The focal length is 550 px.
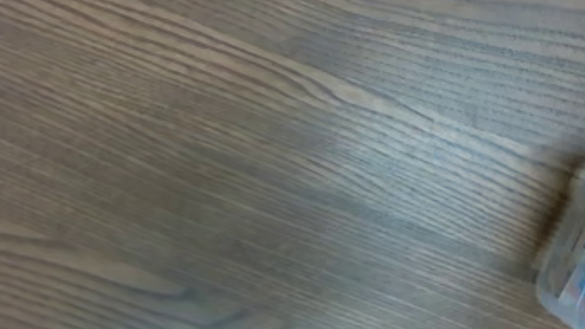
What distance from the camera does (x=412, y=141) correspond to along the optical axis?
1.159ft

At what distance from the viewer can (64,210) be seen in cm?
36.1

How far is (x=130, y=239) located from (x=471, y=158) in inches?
8.99

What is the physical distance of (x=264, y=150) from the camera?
35.7 cm

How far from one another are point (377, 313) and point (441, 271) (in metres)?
0.051

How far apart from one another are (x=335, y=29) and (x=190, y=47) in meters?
0.092

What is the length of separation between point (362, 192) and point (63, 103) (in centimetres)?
19.9

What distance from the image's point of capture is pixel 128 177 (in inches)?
14.16

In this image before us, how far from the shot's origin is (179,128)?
1.175ft

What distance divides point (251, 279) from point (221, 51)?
0.485ft

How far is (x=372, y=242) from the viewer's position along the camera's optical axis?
35.5 cm

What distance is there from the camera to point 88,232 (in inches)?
14.21

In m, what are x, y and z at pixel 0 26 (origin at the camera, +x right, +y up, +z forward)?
(-0.182, 0.086, 0.361)

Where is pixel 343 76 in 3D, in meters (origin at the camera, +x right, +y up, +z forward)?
(0.033, 0.056, 0.354)

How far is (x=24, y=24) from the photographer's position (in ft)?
1.183

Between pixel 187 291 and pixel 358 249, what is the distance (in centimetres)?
11.6

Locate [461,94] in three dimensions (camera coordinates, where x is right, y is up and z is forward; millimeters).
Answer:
(109, 45, 352)

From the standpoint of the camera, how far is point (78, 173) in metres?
0.361
